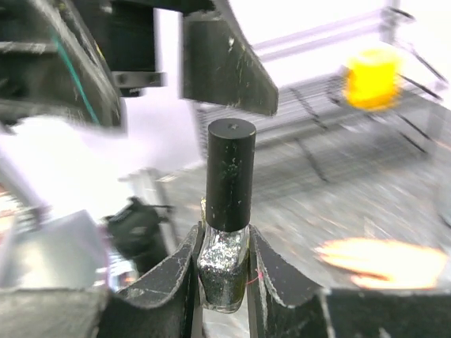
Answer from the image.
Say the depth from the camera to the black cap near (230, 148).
About 9.1 cm
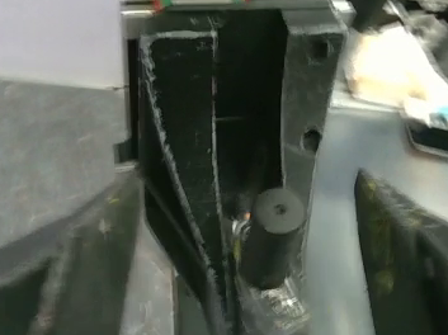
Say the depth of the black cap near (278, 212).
About 13.5 cm
